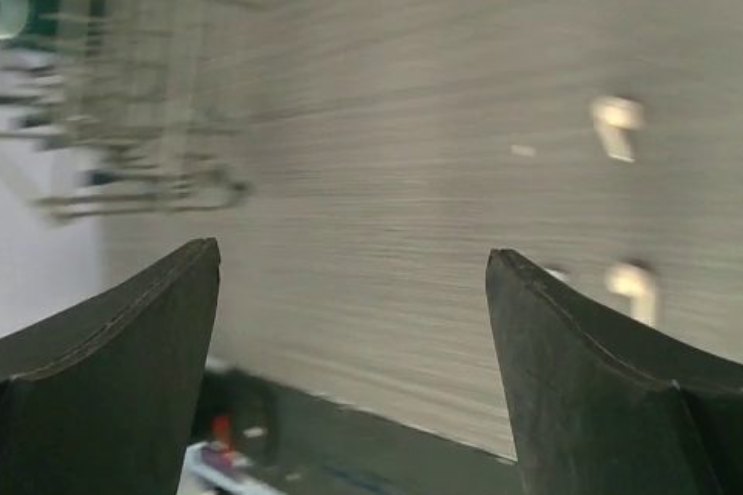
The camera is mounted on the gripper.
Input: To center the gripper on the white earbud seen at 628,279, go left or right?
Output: Right, no doubt.
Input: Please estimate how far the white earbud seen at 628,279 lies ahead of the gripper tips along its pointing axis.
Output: 8.3 cm.
